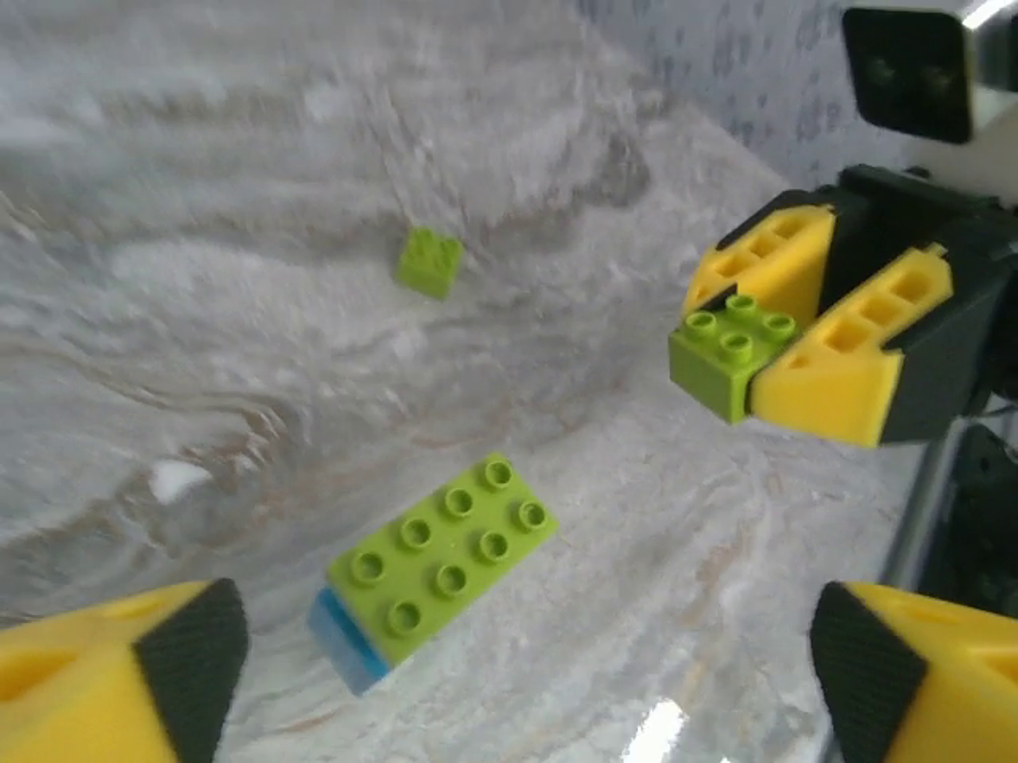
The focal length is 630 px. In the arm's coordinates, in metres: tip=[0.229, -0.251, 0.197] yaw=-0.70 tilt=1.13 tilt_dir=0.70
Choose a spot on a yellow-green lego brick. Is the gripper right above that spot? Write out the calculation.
Yellow-green lego brick: pixel (419, 571)
Spot straight below the gripper: (362, 757)
Error right in the picture ≈ -0.004 m
Error up in the picture ≈ 0.034 m
Picture right, in the arm's axes = (cos(yaw), sin(yaw)) = (cos(-0.70), sin(-0.70)) = (0.765, -0.644)
Picture up, in the arm's axes = (-sin(yaw), cos(yaw)) = (0.644, 0.765)
Move = error right * picture right + error up * picture up = -0.004 * (0.765, -0.644) + 0.034 * (0.644, 0.765) = (0.019, 0.029) m
New position = tip + move = (0.229, -0.251) + (0.019, 0.029) = (0.248, -0.222) m
Distance to move = sqrt(0.019^2 + 0.029^2) = 0.035 m
Lined up (within 0.02 m)? 0.035 >= 0.02, so no
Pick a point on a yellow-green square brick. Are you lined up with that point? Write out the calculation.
Yellow-green square brick: pixel (719, 348)
Spot straight below the gripper: (362, 757)
Error right in the picture ≈ 0.070 m
Error up in the picture ≈ 0.093 m
Picture right, in the arm's axes = (cos(yaw), sin(yaw)) = (cos(-0.70), sin(-0.70)) = (0.765, -0.644)
Picture up, in the arm's axes = (-sin(yaw), cos(yaw)) = (0.644, 0.765)
Move = error right * picture right + error up * picture up = 0.070 * (0.765, -0.644) + 0.093 * (0.644, 0.765) = (0.113, 0.026) m
New position = tip + move = (0.229, -0.251) + (0.113, 0.026) = (0.342, -0.225) m
Distance to move = sqrt(0.113^2 + 0.026^2) = 0.116 m
Lined up (within 0.02 m)? 0.116 >= 0.02, so no
